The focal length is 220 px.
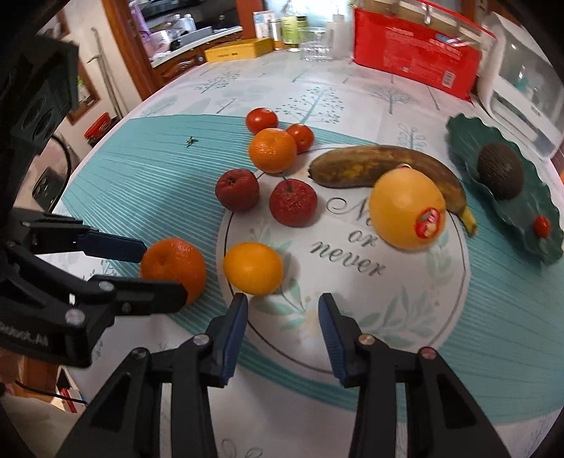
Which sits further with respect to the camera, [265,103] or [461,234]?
[265,103]

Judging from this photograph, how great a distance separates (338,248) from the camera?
14.6 cm

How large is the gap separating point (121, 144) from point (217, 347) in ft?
1.275

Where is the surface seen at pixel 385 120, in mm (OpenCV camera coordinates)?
(130, -153, 217)

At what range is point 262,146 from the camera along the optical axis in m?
0.159

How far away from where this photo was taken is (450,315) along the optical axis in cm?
11.3

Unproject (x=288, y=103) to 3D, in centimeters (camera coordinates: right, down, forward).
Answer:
(0.8, -18.9, 24.9)

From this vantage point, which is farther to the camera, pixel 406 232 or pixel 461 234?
pixel 461 234

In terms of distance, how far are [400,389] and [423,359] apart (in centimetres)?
6.4

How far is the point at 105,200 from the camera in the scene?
0.204m

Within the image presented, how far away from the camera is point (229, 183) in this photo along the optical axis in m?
0.149

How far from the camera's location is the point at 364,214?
0.515ft

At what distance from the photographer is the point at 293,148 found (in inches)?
6.46

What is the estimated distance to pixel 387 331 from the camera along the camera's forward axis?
0.382ft

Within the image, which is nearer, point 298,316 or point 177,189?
point 298,316

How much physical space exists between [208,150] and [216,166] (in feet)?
0.111

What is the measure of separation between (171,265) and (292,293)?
0.255 feet

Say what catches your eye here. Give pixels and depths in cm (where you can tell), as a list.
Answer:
- red box [416, 53]
- brown banana [370, 166]: 14.6 cm
- avocado [501, 176]
- white round mat [405, 299]: 12.4 cm
- big orange [175, 268]: 11.7 cm
- green leaf dish [550, 243]
